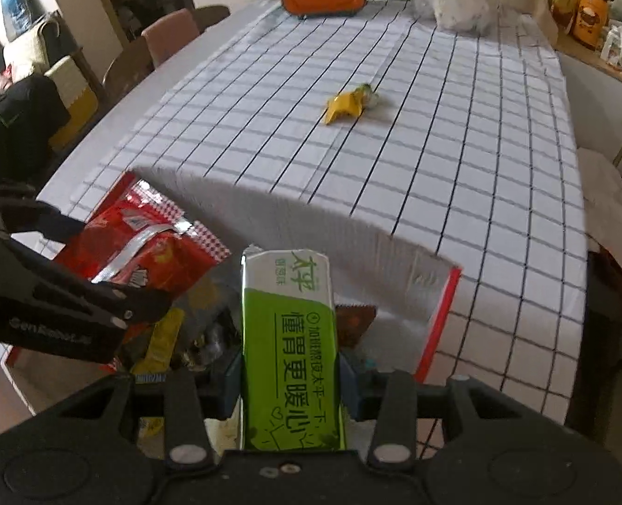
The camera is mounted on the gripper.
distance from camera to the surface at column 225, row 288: 0.298 meters
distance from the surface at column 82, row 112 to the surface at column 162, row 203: 2.014 meters
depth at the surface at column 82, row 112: 1.581 meters
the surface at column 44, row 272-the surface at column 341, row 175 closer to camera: The surface at column 44, row 272
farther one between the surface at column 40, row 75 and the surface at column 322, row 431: The surface at column 40, row 75
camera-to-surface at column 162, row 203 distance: 0.207 meters
